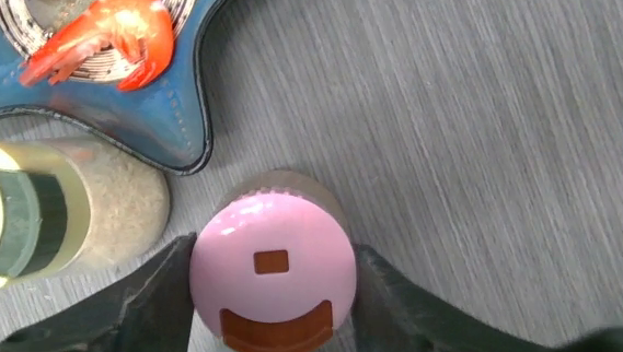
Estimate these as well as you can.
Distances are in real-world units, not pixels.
spatial distance pixel column 446, row 55 to pixel column 454, row 254: 3.8 inches
measured depth of pixel column 345, row 43: 9.3 inches
range to pixel column 446, row 55: 9.4 inches
pixel column 47, row 85 camera range: 8.5 inches
range to pixel column 407, row 171: 9.3 inches
viewer distance to pixel column 469, row 286: 9.3 inches
camera range to pixel column 449, row 315: 3.5 inches
lens-to-pixel column 454, row 254 distance: 9.3 inches
